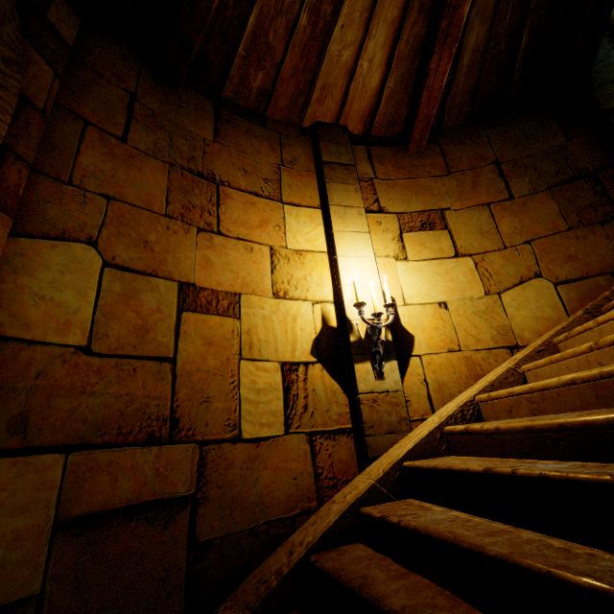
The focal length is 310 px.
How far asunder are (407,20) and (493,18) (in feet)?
3.22

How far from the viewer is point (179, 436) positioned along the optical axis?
2.20m

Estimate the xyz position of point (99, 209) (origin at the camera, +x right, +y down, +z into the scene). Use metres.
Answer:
(-1.61, -0.75, 2.38)

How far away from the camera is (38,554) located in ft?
5.13

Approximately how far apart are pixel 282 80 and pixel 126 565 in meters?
4.80

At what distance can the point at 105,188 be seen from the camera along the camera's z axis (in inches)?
97.2

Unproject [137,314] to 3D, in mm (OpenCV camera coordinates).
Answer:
(-1275, 54, 2312)

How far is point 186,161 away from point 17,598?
3.35 m

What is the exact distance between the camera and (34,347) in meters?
1.82

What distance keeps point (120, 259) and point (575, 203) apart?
16.2ft

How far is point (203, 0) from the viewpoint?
273cm

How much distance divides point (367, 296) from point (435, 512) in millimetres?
1987

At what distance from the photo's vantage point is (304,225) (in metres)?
3.65

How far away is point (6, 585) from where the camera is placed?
4.78 feet

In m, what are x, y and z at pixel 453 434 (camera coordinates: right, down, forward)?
(1.19, 1.03, 2.49)

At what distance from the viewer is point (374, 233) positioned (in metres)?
3.88

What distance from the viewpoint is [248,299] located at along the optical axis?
2959 millimetres

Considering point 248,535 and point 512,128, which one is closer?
point 248,535

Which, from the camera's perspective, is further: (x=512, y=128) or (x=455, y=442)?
(x=512, y=128)

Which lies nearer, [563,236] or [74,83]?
[74,83]

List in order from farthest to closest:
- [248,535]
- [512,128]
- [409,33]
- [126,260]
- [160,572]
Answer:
[512,128], [409,33], [126,260], [248,535], [160,572]

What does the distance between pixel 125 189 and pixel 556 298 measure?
14.8ft

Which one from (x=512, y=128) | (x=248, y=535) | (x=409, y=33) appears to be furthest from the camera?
(x=512, y=128)
